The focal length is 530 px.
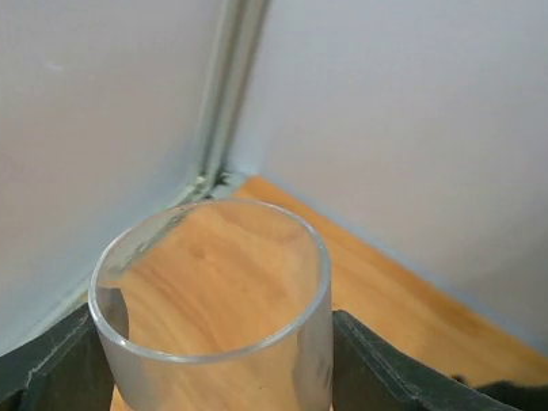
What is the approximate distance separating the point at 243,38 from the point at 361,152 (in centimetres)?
15.6

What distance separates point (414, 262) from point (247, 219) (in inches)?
18.18

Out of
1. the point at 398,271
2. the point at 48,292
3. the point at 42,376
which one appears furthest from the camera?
the point at 398,271

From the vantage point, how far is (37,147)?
34.3 centimetres

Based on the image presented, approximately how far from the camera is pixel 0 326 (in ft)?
1.355

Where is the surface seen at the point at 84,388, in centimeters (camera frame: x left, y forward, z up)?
(4.0, 10.5, -3.8)

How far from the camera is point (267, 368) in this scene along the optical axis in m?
0.104

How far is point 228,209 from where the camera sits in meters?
0.141

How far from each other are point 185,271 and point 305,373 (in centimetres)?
4.7

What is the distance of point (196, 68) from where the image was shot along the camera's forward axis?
0.490 metres

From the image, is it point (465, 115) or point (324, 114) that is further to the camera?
point (324, 114)

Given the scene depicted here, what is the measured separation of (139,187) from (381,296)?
0.268 meters

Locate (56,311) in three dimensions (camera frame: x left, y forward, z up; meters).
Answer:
(0.208, 0.482, -0.100)

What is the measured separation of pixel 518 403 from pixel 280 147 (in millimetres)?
330

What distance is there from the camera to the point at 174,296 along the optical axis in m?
0.144

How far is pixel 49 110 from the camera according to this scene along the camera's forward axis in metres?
0.335

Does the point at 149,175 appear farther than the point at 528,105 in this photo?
Yes

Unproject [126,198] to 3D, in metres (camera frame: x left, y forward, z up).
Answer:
(0.143, 0.505, 0.007)

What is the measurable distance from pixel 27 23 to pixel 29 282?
224 mm

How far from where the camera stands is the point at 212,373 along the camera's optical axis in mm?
100

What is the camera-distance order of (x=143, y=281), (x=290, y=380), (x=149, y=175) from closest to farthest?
(x=290, y=380) → (x=143, y=281) → (x=149, y=175)

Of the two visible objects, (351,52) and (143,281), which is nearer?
(143,281)

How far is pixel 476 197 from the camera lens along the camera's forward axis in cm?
49.5
